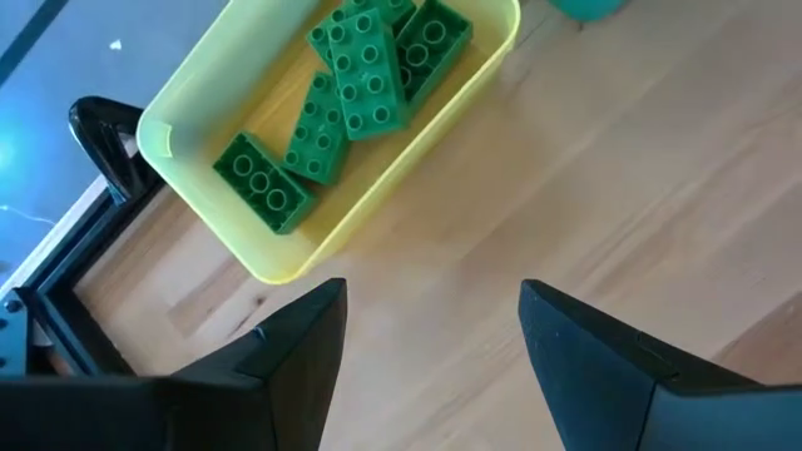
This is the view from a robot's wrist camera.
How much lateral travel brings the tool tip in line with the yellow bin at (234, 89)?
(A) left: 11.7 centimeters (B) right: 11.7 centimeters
(A)
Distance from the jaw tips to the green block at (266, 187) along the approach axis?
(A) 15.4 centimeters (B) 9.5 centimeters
(A)
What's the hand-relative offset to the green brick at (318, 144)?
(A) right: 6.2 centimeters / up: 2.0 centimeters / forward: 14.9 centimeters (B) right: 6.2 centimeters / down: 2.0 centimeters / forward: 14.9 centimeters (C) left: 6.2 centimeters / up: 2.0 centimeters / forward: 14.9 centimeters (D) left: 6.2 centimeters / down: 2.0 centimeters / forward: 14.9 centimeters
(C)
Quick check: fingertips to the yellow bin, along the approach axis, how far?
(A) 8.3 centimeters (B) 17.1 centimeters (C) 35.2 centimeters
(B)
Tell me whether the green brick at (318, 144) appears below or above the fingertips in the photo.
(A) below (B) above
(B)
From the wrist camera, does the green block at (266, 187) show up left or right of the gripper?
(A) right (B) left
(B)
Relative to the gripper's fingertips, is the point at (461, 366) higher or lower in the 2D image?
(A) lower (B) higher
(A)
